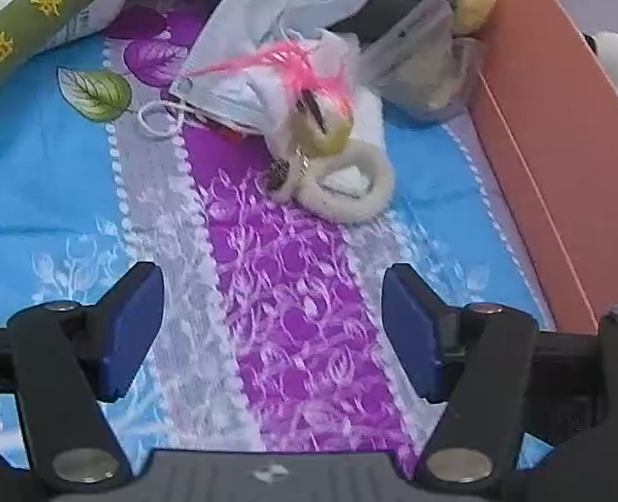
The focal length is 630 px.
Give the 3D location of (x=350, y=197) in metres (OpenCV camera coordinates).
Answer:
(0.025, -0.032, 0.384)

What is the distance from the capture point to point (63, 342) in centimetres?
9.0

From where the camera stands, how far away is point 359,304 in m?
0.34

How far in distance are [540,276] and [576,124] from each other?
0.10m

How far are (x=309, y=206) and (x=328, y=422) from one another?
0.12 m

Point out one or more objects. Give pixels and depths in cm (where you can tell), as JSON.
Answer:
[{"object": "orange box", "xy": [547, 140], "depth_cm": 38.3}, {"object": "pink-tasselled trinket", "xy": [301, 81], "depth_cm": 34.3}, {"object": "cream fluffy ring", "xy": [352, 183]}]

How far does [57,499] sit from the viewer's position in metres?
0.06

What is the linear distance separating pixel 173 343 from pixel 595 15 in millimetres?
514

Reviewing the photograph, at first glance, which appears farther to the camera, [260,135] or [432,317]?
[260,135]

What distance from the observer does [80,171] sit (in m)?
0.33

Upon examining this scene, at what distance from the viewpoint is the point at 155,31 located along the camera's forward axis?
392 millimetres

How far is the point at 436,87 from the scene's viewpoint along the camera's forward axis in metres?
0.42

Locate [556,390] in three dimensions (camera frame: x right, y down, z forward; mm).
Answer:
(40, 24, 97)

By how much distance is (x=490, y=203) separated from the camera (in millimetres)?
410

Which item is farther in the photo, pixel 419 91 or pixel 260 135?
pixel 419 91

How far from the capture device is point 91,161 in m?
0.33

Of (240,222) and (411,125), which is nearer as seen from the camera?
(240,222)

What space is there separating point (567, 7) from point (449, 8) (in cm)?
22.4
